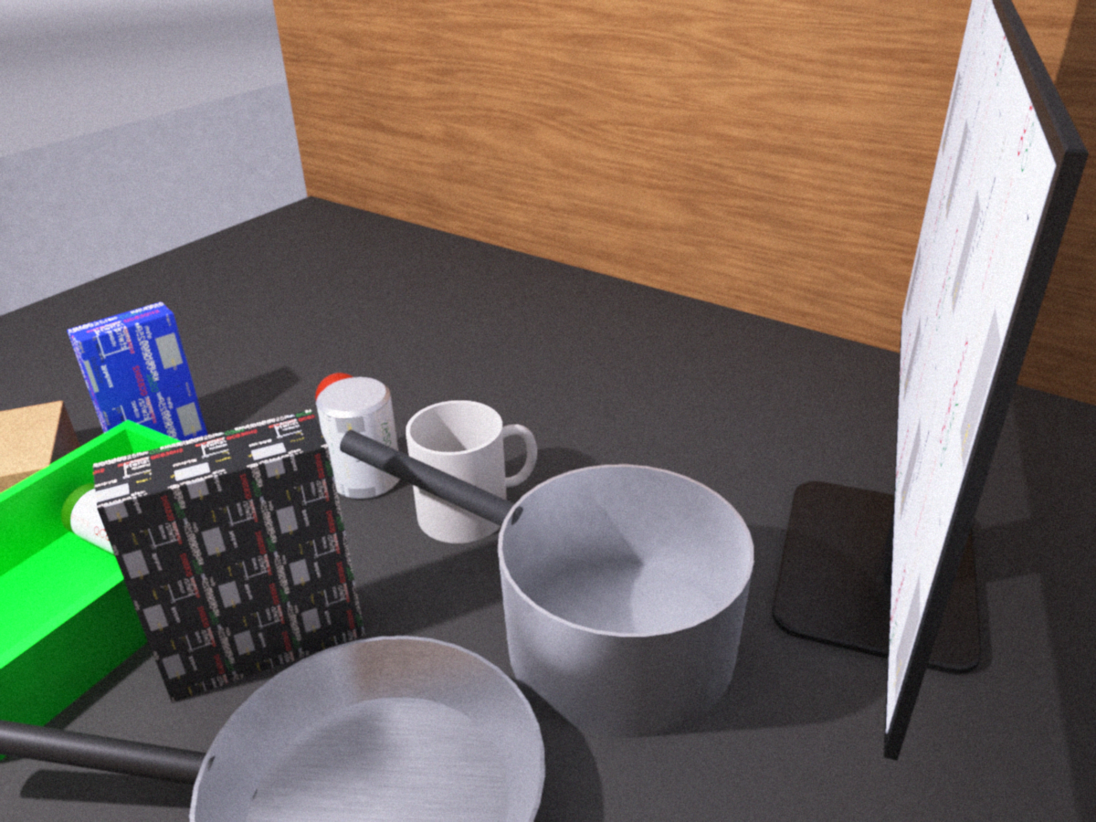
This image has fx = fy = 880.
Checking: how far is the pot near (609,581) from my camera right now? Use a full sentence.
The pot near (609,581) is at a depth of 32.1 inches.

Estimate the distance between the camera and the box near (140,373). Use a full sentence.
The box near (140,373) appears at a camera distance of 36.7 inches.

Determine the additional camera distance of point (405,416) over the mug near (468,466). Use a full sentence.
The depth of point (405,416) minus the depth of the mug near (468,466) comes out to 9.4 inches.

